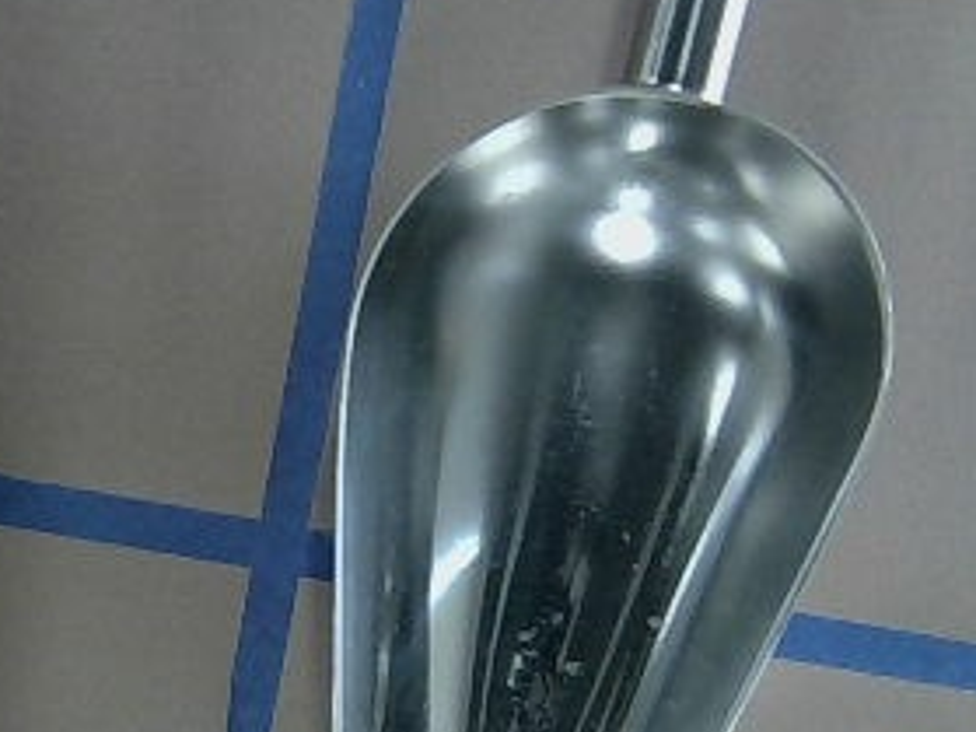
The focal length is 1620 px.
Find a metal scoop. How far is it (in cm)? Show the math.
Pixel: (620, 316)
Edges: (444, 165), (886, 359)
Apparent size = sqrt((886 - 444)^2 + (359 - 165)^2) = 483 px
Real size ≈ 8.7 cm
Depth = focal length * real size / apparent size = 1620 * 8.7 / 483 = 29.2 cm
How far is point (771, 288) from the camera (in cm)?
29.0
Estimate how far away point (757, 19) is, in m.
0.33
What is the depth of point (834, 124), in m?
0.33
